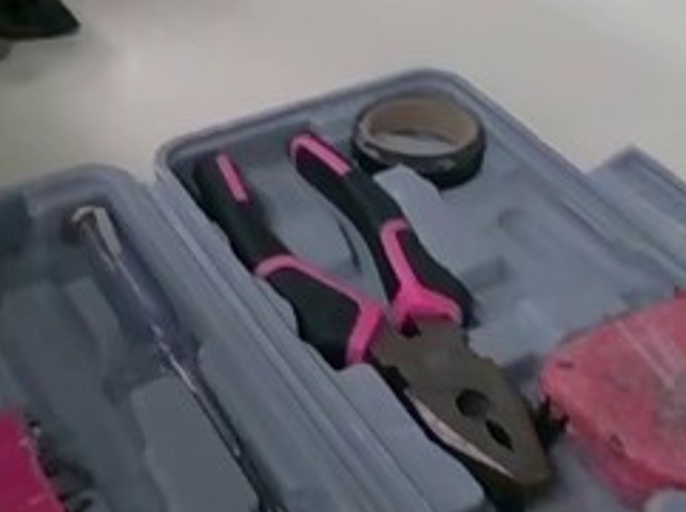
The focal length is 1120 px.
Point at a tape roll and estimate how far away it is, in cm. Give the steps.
Location: (419, 132)
Edge pixels: (358, 120), (482, 152)
Size in pixels = sqrt((482 - 358)^2 + (152 - 120)^2) = 128 px
Physical size ≈ 4.2 cm
Distance from the camera = focal length * physical size / size in pixels = 1120 * 4.2 / 128 = 36.8 cm
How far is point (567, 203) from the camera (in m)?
0.345
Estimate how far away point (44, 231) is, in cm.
34.9
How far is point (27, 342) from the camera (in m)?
0.315
